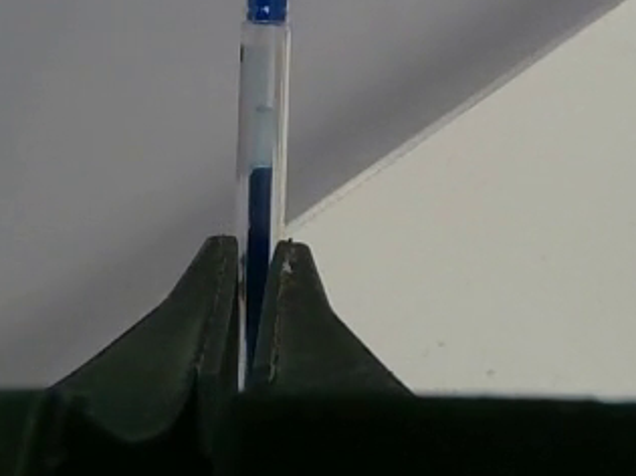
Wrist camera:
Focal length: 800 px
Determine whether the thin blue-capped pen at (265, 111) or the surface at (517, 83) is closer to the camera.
thin blue-capped pen at (265, 111)

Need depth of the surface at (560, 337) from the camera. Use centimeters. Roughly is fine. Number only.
35

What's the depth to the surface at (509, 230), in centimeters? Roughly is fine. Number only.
37

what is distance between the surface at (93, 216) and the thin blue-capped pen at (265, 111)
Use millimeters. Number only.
249

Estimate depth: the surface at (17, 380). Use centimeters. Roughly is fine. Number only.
43

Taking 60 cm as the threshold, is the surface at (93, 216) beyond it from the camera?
Nope

